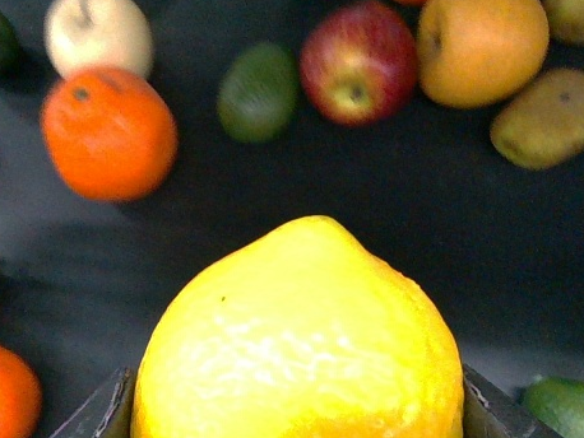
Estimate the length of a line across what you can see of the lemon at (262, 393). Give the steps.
Actual size ≈ 5.7 cm
Edge pixels: (135, 393), (462, 393)
Size in pixels = 462 - 135 = 327 px
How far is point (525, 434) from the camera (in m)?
0.076
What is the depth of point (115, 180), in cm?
34.3
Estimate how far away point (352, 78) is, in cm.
32.6
